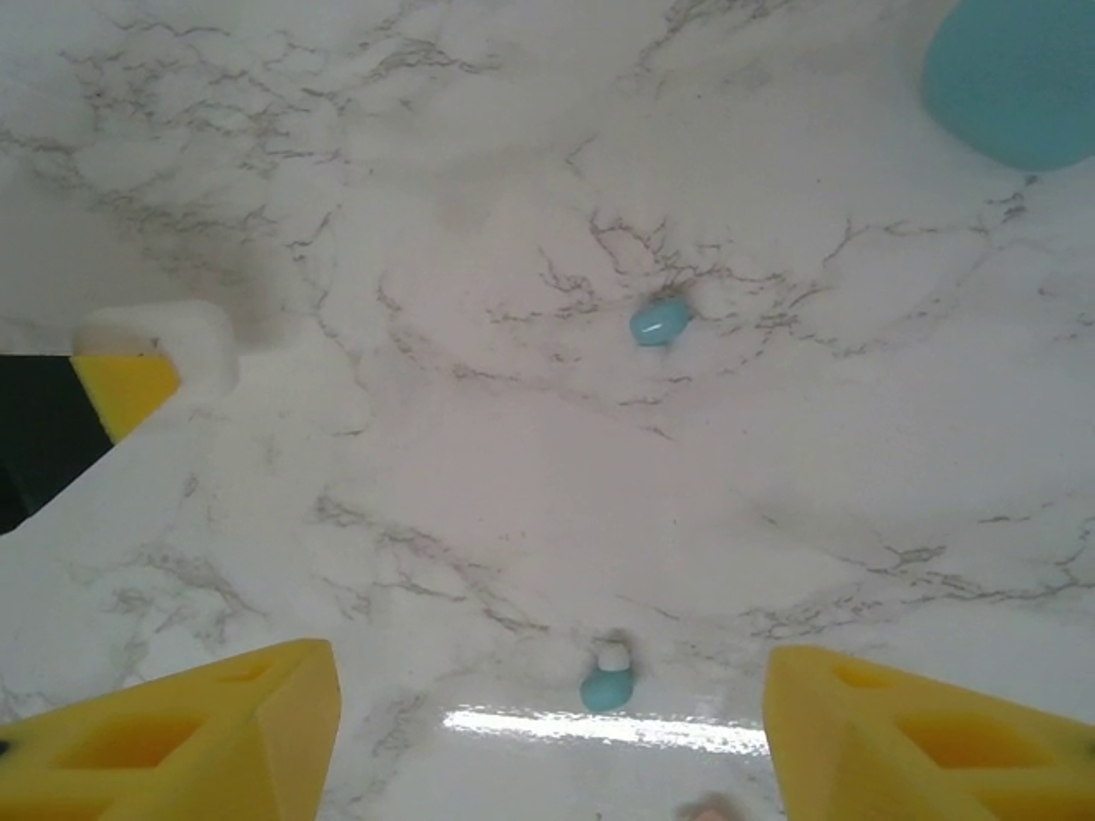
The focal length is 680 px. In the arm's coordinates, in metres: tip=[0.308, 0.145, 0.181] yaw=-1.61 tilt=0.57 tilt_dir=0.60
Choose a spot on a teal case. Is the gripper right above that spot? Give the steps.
Teal case: pixel (1027, 70)
Spot straight below the gripper: (716, 510)
Error right in the picture ≈ 0.091 m
Error up in the picture ≈ 0.135 m
Picture right, in the arm's axes = (cos(yaw), sin(yaw)) = (cos(-1.61), sin(-1.61)) = (-0.039, -0.999)
Picture up, in the arm's axes = (-sin(yaw), cos(yaw)) = (0.999, -0.039)
Move = error right × picture right + error up × picture up = 0.091 × (-0.039, -0.999) + 0.135 × (0.999, -0.039) = (0.131, -0.096) m
Goal = tip + move = (0.308, 0.145) + (0.131, -0.096) = (0.439, 0.049) m
Distance to move = √(0.131² + (-0.096)²) = 0.162 m
Lined up (within 0.02 m)? 0.162 ≥ 0.02, so no
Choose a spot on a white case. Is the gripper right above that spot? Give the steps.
White case: pixel (163, 334)
Spot straight below the gripper: (716, 510)
Error right in the picture ≈ -0.214 m
Error up in the picture ≈ 0.069 m
Picture right, in the arm's axes = (cos(yaw), sin(yaw)) = (cos(-1.61), sin(-1.61)) = (-0.039, -0.999)
Picture up, in the arm's axes = (-sin(yaw), cos(yaw)) = (0.999, -0.039)
Move = error right × picture right + error up × picture up = -0.214 × (-0.039, -0.999) + 0.069 × (0.999, -0.039) = (0.077, 0.211) m
Goal = tip + move = (0.308, 0.145) + (0.077, 0.211) = (0.385, 0.356) m
Distance to move = √(0.077² + 0.211²) = 0.225 m
Lined up (within 0.02 m)? 0.225 ≥ 0.02, so no
